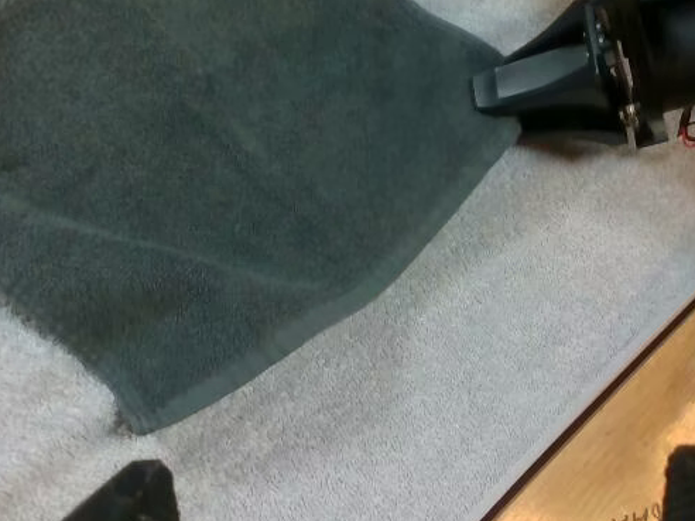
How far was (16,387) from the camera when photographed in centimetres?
36.2

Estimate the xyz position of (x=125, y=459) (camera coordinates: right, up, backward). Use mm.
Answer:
(-94, -85, -368)

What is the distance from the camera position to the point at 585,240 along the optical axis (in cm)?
50.0

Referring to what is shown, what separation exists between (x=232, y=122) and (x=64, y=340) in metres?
0.137

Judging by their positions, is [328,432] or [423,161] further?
[423,161]

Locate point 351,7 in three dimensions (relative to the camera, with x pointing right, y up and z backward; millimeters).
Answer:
(2, 141, -488)

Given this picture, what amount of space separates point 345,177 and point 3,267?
6.71 inches

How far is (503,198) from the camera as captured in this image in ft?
1.598

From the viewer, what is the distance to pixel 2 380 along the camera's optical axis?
361 millimetres

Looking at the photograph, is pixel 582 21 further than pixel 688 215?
No

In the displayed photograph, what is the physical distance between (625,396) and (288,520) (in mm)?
206

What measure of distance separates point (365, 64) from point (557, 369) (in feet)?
0.649

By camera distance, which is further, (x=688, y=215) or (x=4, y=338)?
(x=688, y=215)

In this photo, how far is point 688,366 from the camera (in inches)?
19.61

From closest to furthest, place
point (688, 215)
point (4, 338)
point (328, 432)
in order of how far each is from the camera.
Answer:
point (4, 338), point (328, 432), point (688, 215)

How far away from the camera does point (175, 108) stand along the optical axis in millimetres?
429

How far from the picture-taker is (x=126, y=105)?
42.0 cm

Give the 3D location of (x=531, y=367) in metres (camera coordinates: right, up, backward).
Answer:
(0.099, -0.058, -0.459)

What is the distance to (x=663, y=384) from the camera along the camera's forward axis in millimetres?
487

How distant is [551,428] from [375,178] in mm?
163

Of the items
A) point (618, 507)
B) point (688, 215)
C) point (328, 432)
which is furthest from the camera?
point (688, 215)

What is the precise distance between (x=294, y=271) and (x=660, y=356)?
22.4cm

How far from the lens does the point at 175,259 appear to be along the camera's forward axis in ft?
1.326
